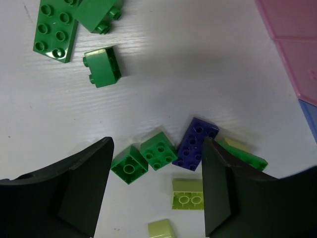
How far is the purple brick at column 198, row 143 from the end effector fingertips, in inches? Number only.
3.6
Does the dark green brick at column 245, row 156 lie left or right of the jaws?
right
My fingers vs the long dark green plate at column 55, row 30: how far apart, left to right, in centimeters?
left 8.8
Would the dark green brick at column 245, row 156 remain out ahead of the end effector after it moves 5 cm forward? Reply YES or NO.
NO
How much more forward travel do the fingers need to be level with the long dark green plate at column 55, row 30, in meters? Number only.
0.092
